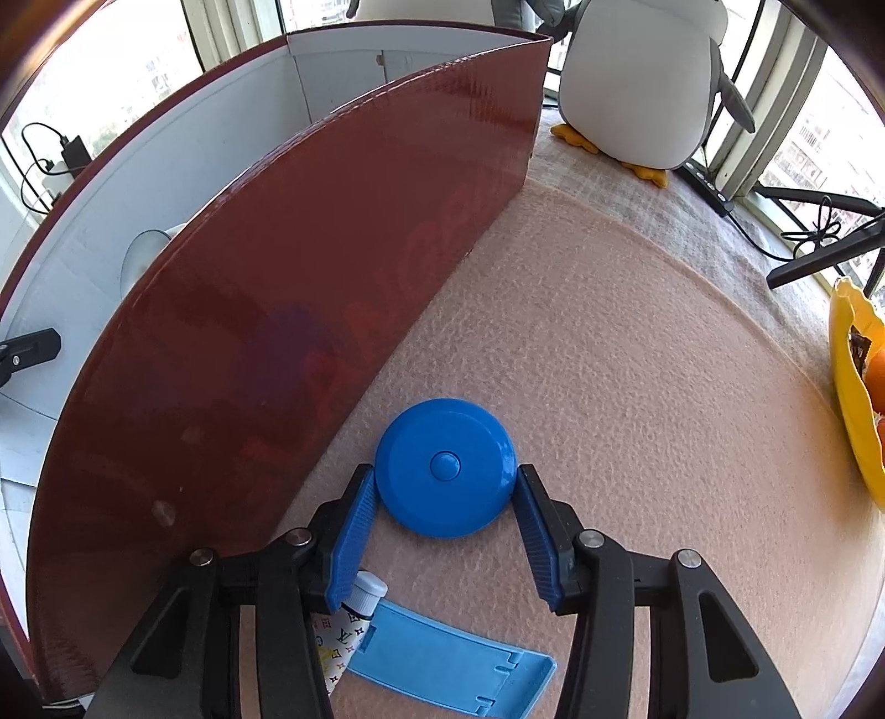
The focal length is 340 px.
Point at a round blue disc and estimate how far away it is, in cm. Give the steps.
Location: (443, 460)
Endpoints: (375, 468), (516, 468)
Span in pixels = 516 - 375 = 141 px
Real span ~ 4.8 cm
Depth = focal length * real span / span in pixels = 340 * 4.8 / 141 = 11.6 cm
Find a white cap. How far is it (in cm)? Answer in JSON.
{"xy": [366, 593], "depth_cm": 10.0}
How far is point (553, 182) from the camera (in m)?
0.194
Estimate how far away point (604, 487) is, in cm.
12.5
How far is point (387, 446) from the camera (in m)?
0.113
